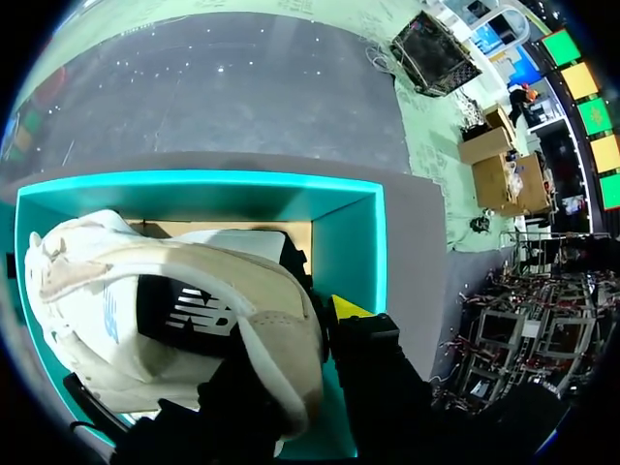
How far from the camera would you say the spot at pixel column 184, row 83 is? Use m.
0.904 m

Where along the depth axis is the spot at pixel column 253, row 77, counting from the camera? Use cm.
105.2 cm

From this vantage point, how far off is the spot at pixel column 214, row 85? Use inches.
38.2 in

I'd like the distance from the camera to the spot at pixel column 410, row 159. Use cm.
135.2 cm

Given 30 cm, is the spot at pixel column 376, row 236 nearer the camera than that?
yep

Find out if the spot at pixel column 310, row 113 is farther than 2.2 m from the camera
nope

